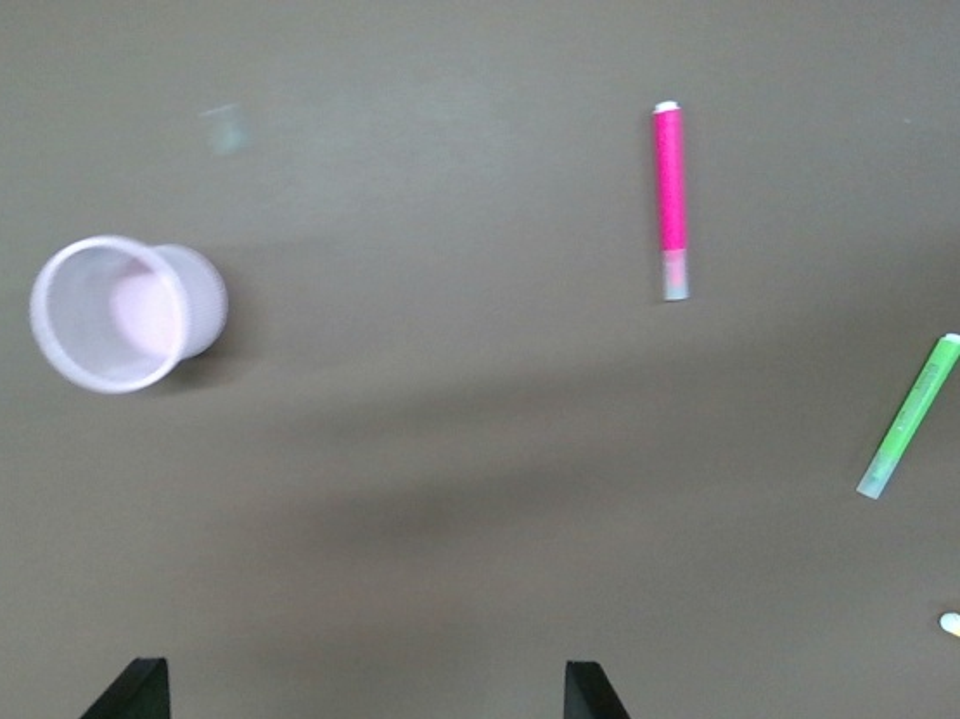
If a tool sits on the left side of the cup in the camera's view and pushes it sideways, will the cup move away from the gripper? No
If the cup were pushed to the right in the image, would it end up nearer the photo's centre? Yes
